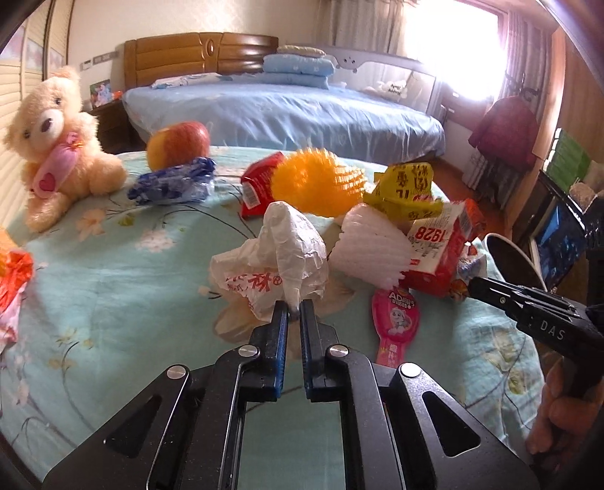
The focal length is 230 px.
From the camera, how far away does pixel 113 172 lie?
0.240m

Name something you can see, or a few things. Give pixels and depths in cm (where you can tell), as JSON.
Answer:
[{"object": "pink sachet", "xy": [395, 320], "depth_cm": 15.0}, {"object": "yellow wrapper", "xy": [406, 192], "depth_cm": 15.6}, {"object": "crumpled white plastic bag", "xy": [275, 259], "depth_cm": 12.2}, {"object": "teddy bear", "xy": [52, 147]}, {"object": "orange spiky ball", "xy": [317, 185], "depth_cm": 15.2}, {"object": "light blue floral cloth", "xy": [113, 286], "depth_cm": 15.6}]

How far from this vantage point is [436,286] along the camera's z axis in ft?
0.513

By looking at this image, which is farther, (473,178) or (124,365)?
(473,178)

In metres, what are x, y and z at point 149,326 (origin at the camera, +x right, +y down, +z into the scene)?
(-0.102, 0.057, 0.140)

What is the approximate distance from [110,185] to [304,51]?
1.739m

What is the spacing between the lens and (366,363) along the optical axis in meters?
0.069

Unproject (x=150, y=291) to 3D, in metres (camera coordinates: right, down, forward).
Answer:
(-0.113, 0.035, 0.161)

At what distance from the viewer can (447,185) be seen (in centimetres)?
165.4

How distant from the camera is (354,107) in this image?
2.128ft

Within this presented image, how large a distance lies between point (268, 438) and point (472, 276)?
0.195 meters

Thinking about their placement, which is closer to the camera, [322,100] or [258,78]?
[322,100]

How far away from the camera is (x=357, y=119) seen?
0.628m

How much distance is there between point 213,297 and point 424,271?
159mm

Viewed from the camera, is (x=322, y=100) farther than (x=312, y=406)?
Yes

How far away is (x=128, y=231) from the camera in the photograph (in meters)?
0.205

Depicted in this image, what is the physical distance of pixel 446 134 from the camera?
1.887 metres

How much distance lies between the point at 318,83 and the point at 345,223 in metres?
1.747
